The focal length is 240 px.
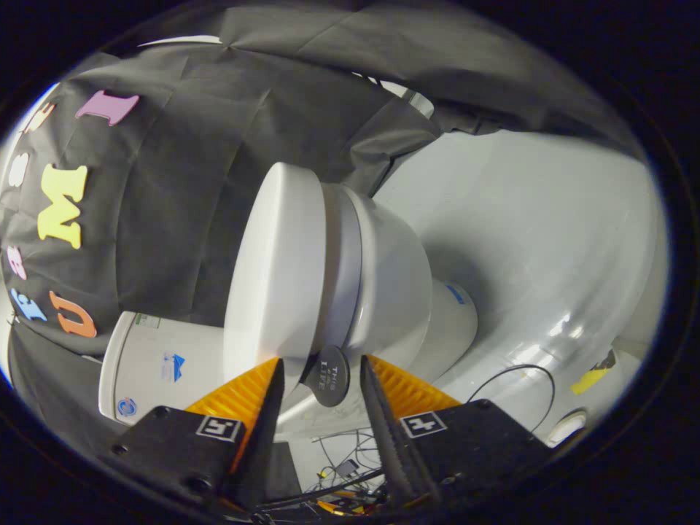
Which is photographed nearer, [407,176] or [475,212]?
[475,212]

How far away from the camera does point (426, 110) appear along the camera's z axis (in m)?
0.835

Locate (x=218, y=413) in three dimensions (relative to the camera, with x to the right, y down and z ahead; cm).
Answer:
(-5.5, 7.7, 6.9)

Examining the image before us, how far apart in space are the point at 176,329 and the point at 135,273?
59.0cm

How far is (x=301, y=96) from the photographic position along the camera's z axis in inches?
26.32

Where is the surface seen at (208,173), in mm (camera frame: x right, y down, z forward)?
(-553, -420, 752)

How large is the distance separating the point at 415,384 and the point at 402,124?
1026 mm

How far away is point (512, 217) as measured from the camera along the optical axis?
0.463m

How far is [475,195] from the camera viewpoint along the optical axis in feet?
1.877

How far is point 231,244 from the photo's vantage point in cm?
95.0

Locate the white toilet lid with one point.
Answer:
(276, 270)

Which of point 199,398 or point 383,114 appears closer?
point 199,398

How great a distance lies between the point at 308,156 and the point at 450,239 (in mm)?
677

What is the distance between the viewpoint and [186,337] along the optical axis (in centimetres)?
45.6

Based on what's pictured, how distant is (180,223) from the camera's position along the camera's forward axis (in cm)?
77.7

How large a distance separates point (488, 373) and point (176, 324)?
2.538ft

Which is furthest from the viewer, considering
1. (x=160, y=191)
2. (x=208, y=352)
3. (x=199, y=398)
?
(x=160, y=191)

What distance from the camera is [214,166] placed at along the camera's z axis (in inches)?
29.58
